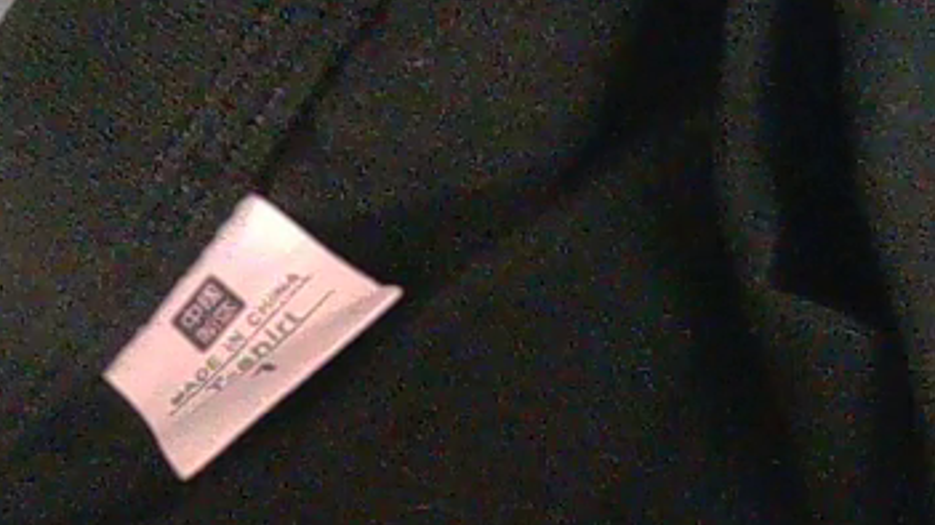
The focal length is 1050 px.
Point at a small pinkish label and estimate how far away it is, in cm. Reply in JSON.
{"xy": [249, 337], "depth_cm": 8.7}
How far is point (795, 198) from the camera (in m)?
0.090
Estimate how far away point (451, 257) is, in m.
0.090
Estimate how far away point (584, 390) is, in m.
0.094
